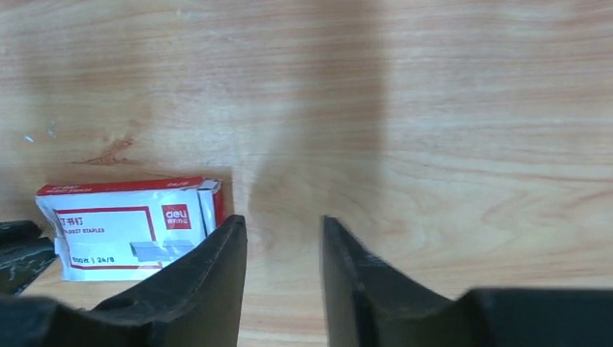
The depth of the spot at (47, 194) is 15.3 centimeters.
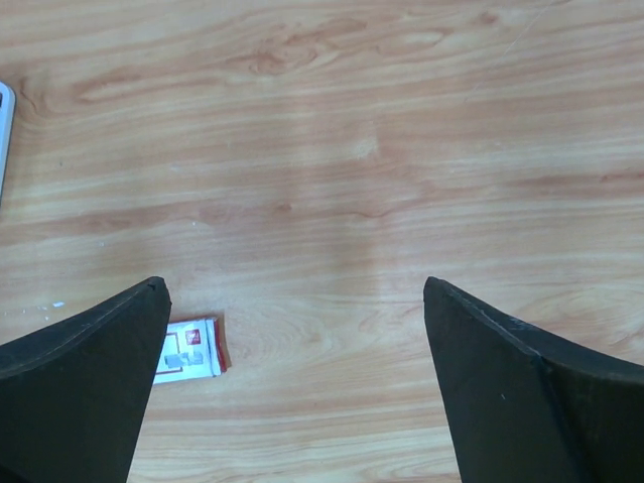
The depth of the spot at (211, 39) is 29.3 centimeters.
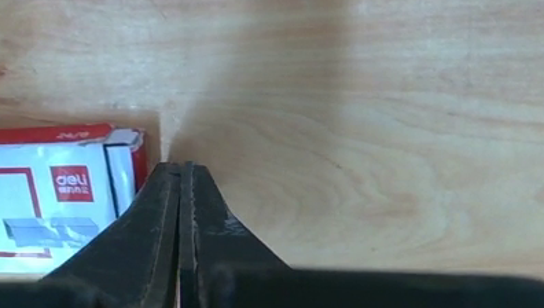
The depth of the spot at (88, 187) is 14.1 centimeters.
